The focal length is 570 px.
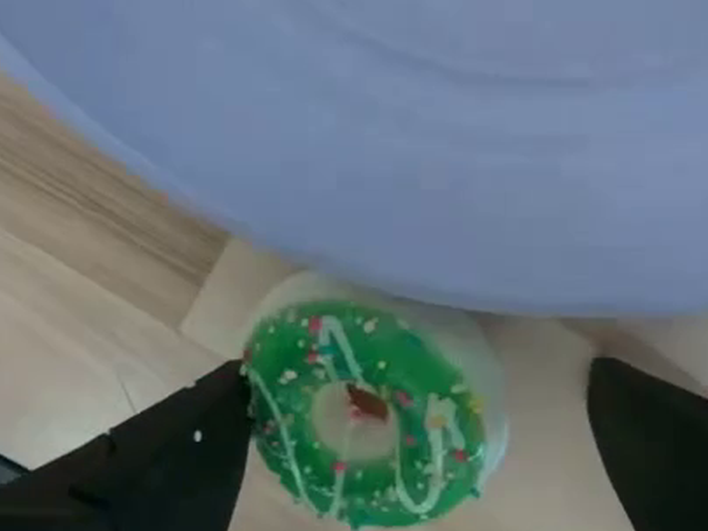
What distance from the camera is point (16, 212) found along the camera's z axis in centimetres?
10.3

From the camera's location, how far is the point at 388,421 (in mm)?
96

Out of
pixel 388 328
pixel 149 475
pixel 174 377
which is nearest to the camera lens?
pixel 149 475

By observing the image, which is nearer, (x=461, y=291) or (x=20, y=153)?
(x=461, y=291)

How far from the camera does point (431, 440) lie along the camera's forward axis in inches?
3.67

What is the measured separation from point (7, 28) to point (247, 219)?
0.03m

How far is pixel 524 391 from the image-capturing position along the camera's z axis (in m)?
0.11

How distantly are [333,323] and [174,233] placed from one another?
3.4 centimetres

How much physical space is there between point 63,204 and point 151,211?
1.6 cm

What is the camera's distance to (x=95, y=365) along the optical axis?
0.369 ft

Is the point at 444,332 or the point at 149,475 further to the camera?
the point at 444,332

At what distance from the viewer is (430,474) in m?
0.10

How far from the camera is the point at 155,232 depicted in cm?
10.2

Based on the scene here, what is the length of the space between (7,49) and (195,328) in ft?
0.19

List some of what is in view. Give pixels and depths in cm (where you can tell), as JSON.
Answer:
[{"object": "green donut", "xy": [363, 416], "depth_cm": 9.6}, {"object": "lavender plate", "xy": [507, 123]}]

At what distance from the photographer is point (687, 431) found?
3.01 inches

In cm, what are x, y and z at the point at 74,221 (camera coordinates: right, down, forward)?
(-5.0, -0.8, 10.3)

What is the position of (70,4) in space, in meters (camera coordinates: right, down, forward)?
(-0.034, -0.031, 0.069)
